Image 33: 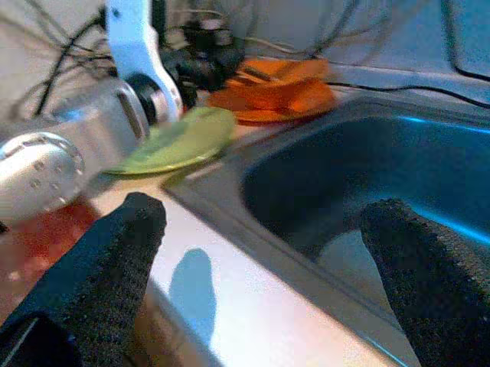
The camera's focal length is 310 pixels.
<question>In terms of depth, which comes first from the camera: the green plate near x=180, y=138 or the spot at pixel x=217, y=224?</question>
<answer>spot at pixel x=217, y=224</answer>
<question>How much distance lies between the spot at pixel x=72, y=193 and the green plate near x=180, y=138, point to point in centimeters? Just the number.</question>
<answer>21.7</answer>
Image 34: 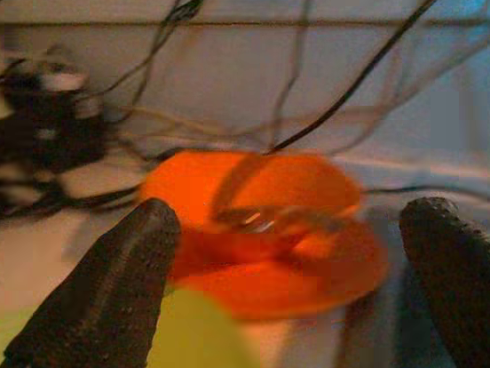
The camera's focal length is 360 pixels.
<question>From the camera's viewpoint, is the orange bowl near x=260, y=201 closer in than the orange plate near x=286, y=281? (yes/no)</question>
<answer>no</answer>
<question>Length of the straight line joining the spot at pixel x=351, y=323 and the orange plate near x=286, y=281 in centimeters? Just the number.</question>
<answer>5.7</answer>
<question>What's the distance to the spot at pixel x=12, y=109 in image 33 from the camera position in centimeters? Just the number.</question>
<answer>70.6</answer>
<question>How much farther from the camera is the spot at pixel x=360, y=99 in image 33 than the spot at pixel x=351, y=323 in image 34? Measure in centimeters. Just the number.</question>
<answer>29.3</answer>
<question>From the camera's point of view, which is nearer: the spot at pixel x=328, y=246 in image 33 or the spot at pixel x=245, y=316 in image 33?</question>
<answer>spot at pixel x=245, y=316 in image 33</answer>
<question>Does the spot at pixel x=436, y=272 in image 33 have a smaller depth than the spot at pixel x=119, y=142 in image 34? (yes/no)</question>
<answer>yes</answer>
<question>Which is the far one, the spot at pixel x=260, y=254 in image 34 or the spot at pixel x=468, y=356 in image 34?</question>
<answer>spot at pixel x=260, y=254 in image 34</answer>
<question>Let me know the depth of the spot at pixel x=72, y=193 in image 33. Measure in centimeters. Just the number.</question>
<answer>24.0</answer>
